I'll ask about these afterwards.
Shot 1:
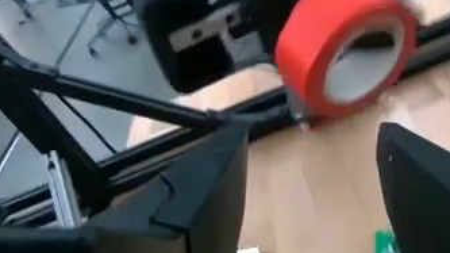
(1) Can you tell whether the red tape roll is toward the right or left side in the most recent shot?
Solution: right
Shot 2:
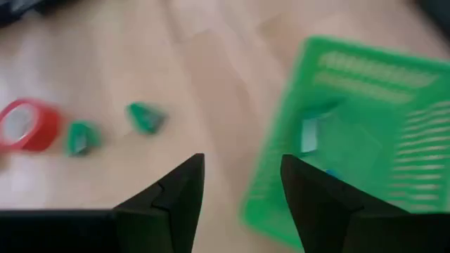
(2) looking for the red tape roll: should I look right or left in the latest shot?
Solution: left
